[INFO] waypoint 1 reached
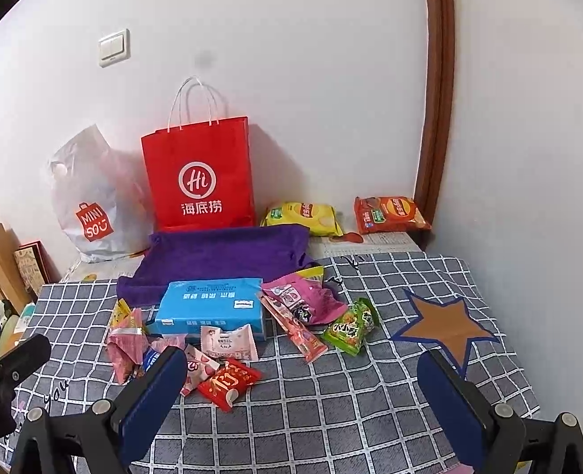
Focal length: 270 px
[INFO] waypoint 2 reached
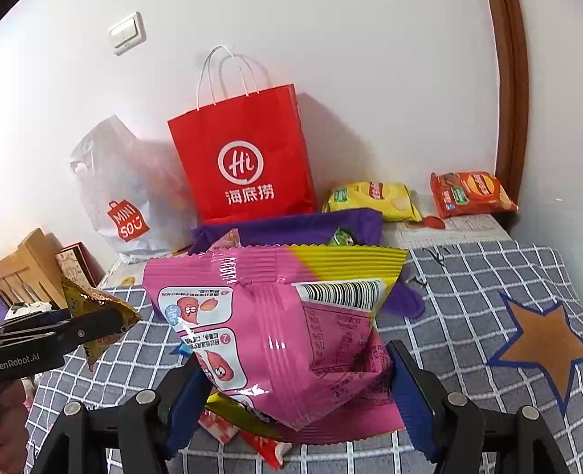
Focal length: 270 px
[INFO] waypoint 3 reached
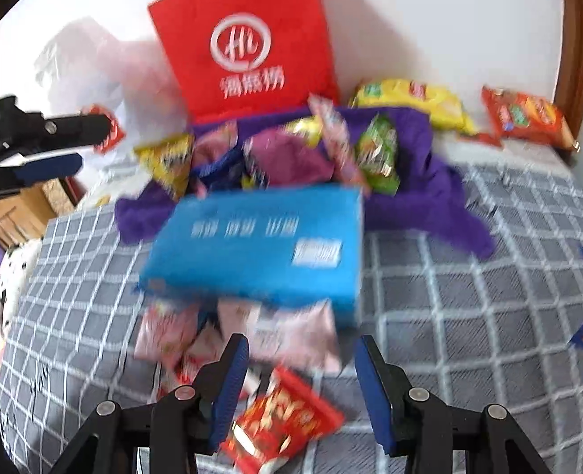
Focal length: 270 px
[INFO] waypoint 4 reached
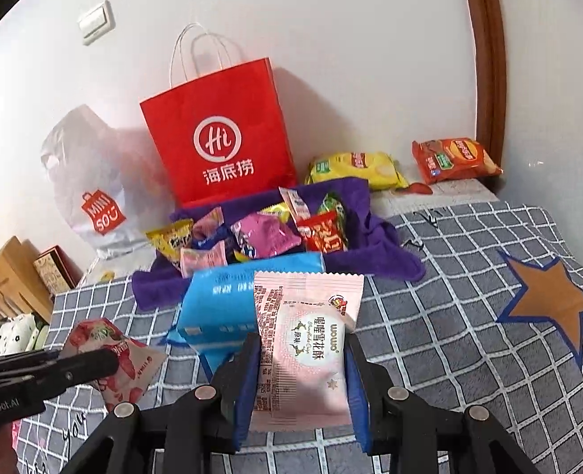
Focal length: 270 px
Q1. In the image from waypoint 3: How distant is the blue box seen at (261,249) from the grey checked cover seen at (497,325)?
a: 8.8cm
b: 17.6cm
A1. b: 17.6cm

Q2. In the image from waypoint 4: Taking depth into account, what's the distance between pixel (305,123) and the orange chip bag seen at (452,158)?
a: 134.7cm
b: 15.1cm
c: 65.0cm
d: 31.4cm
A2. d: 31.4cm

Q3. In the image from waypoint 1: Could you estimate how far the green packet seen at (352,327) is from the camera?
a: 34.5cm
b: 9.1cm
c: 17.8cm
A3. a: 34.5cm

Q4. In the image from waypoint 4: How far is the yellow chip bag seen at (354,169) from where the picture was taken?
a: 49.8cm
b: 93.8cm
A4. a: 49.8cm

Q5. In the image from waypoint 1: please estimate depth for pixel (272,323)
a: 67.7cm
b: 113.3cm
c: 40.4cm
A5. c: 40.4cm

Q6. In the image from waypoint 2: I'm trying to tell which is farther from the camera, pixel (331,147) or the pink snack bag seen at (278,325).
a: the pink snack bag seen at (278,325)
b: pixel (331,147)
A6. b: pixel (331,147)

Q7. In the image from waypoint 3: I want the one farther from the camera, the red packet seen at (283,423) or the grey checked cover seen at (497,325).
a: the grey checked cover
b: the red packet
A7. a: the grey checked cover

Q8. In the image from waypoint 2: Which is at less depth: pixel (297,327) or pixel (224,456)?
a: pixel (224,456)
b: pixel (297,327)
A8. b: pixel (297,327)

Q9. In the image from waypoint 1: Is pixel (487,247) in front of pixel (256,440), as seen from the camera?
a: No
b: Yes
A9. a: No

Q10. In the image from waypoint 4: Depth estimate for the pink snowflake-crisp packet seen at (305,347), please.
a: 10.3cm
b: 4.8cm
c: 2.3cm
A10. a: 10.3cm

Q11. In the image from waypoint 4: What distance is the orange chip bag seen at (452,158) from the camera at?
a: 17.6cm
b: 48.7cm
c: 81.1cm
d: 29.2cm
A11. b: 48.7cm

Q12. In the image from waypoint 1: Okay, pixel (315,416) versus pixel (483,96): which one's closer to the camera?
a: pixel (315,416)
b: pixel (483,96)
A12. a: pixel (315,416)

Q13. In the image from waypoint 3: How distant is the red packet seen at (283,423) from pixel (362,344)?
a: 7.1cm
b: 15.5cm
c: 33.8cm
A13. a: 7.1cm

